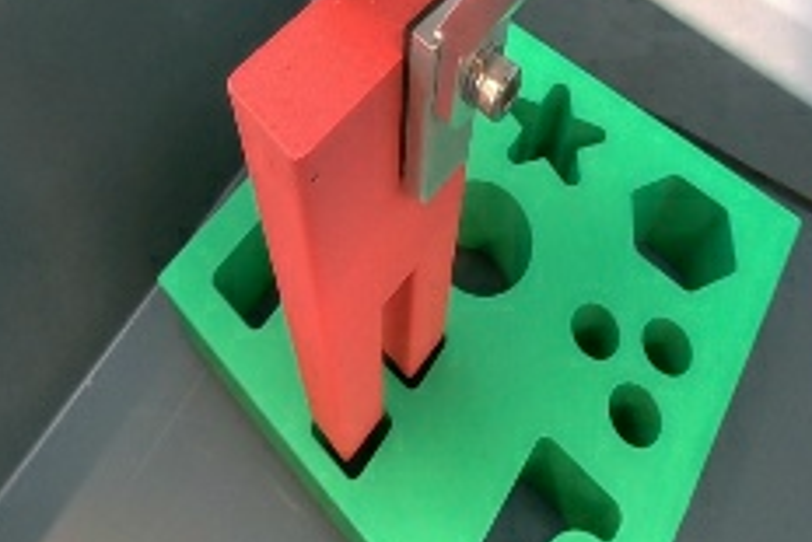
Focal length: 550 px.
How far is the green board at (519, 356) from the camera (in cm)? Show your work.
True size ≈ 24.2 cm
Endpoints: (330, 508), (740, 180)
Size in the image = √((740 − 330)² + (508 − 180)²) = 525 px
Depth = focal length × true size ÷ size in the image = 550 × 24.2 ÷ 525 = 25.4 cm
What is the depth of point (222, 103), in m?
0.338
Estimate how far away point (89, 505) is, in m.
0.272
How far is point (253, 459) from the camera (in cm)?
27.9
